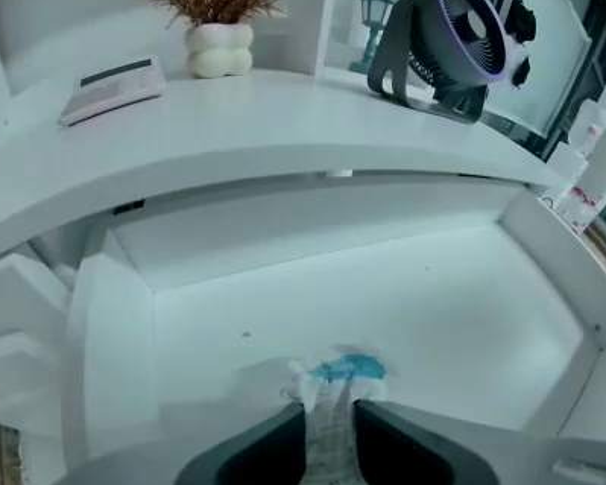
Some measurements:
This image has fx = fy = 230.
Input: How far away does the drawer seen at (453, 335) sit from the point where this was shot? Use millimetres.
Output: 171 mm
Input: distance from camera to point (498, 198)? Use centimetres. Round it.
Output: 27 cm
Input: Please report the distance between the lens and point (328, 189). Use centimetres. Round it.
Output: 17 cm
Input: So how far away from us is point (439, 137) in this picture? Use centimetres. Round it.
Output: 18 cm
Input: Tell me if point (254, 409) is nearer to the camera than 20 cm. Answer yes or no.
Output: yes
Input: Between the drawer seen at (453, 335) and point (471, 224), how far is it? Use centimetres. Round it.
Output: 21 cm
